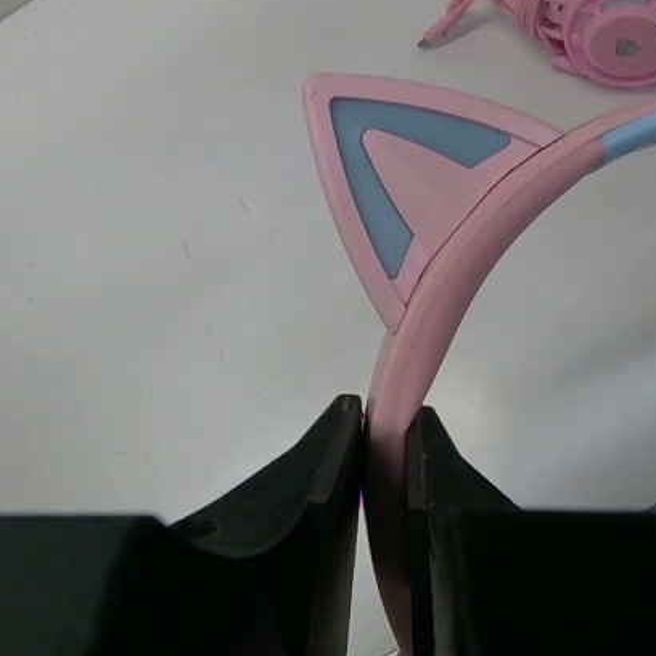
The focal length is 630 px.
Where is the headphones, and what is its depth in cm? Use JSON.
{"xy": [611, 26], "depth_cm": 44.1}
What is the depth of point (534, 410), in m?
0.488
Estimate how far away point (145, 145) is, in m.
0.575
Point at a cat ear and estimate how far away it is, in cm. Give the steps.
Location: (407, 151)
Edges: (304, 85), (462, 219)
Span in the image = sqrt((462 - 304)**2 + (219 - 85)**2) = 207 px
True span ~ 4.6 cm
Depth = focal length * true span / span in the image = 630 * 4.6 / 207 = 14.0 cm
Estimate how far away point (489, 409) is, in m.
0.493
